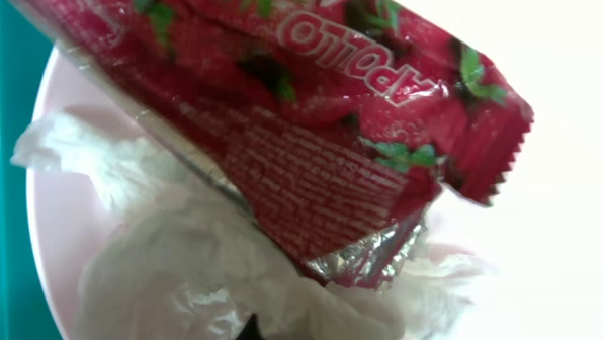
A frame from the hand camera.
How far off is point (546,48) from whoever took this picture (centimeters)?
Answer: 9.2 centimeters
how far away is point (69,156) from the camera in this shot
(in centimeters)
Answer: 8.2 centimeters
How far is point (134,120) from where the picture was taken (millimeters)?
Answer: 86 millimeters
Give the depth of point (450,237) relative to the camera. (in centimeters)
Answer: 10.4 centimeters
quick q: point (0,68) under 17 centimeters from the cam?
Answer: Yep
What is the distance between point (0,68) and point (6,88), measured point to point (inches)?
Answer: 0.2 inches
